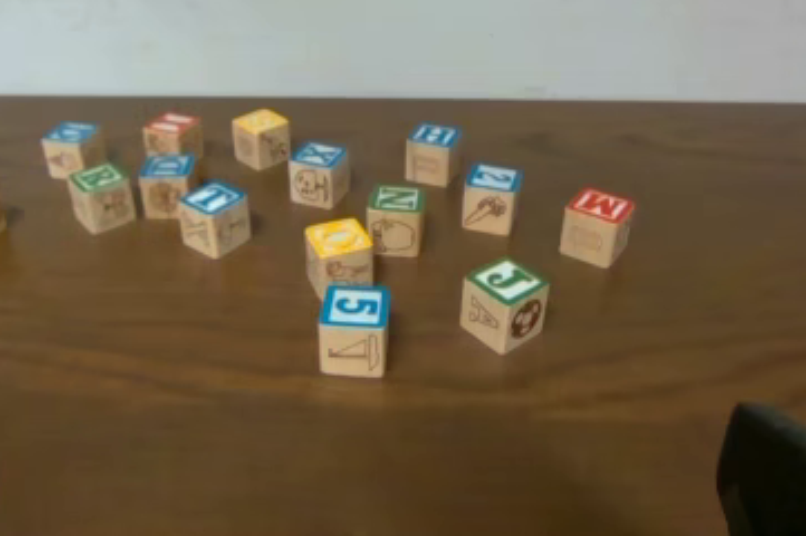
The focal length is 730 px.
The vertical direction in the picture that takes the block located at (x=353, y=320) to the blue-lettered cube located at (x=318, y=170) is up.
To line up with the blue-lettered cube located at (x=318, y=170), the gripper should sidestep left.
